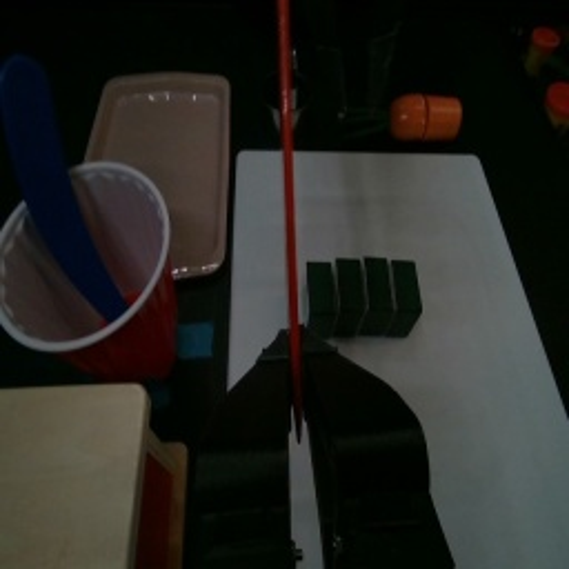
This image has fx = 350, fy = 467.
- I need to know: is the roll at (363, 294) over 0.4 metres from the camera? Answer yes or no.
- no
